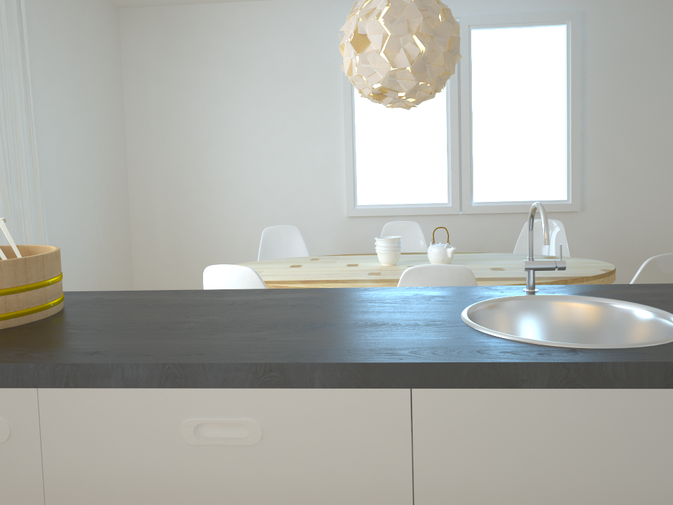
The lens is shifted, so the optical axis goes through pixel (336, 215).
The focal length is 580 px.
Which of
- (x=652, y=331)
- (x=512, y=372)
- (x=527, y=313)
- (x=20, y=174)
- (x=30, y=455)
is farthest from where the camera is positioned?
(x=20, y=174)

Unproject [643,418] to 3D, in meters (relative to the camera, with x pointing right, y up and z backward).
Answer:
(0.46, -0.30, -0.86)

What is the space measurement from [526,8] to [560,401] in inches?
174

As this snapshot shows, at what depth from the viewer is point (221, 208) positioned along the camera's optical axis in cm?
496

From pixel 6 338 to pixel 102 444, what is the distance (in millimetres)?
318

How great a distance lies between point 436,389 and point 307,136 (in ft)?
13.5

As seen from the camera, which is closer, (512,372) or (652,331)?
(512,372)

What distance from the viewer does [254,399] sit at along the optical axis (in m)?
0.91

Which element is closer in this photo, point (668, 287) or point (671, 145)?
point (668, 287)

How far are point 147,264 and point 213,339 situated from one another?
4255 mm

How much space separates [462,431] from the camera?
888 millimetres

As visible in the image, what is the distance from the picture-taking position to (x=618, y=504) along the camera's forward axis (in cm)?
88

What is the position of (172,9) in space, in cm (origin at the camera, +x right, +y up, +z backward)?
(-138, 173, -488)

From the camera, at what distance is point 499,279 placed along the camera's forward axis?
2.75 metres

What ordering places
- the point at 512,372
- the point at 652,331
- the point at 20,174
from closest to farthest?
the point at 512,372
the point at 652,331
the point at 20,174

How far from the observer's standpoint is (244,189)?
4.94 meters

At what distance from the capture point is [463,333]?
1036 millimetres

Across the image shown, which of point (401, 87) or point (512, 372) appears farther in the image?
point (401, 87)

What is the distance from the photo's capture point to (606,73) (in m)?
4.64

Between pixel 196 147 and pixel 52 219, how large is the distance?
1429mm

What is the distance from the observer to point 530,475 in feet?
2.90

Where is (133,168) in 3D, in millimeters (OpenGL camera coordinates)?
(-1750, 411, -5003)

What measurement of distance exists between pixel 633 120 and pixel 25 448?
4824mm
